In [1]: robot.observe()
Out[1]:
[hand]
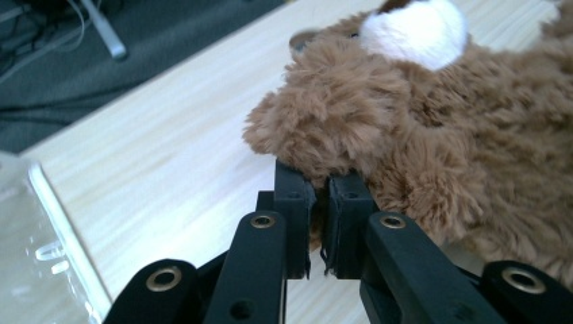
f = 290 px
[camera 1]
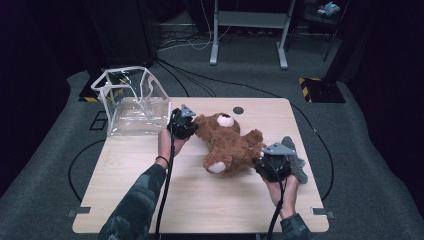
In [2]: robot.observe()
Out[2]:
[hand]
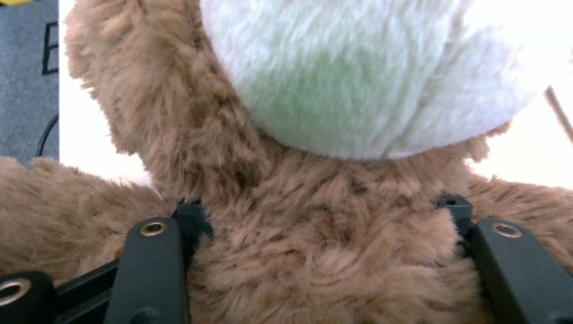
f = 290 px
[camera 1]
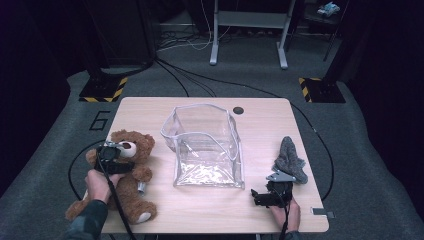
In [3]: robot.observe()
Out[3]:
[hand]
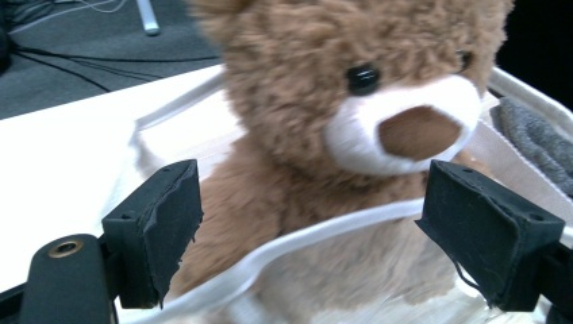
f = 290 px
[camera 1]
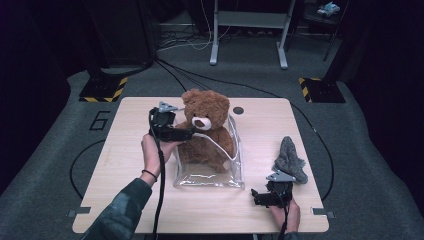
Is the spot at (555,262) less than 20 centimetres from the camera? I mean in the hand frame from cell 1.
yep
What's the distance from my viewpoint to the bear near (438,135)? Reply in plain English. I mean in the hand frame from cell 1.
13.2 centimetres or so.
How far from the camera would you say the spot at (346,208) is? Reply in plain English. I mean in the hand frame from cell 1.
Close to 8.1 centimetres.
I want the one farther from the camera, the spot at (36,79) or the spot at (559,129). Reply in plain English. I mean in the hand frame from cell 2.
Looks like the spot at (36,79).
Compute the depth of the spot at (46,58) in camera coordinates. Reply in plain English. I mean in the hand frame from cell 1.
Approximately 149.0 centimetres.
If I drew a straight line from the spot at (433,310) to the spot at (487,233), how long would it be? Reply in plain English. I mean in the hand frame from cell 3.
Straight line: 25.8 centimetres.
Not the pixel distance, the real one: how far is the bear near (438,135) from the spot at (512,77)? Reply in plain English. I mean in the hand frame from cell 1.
About 5.9 centimetres.
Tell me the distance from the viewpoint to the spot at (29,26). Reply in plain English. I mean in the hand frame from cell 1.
Looks like 166.7 centimetres.
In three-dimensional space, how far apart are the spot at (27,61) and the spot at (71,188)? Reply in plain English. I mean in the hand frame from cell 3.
It's about 148.8 centimetres.
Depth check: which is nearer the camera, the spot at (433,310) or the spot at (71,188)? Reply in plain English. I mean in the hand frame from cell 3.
The spot at (433,310) is nearer the lens.
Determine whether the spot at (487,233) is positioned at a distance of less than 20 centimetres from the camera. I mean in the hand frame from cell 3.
yep
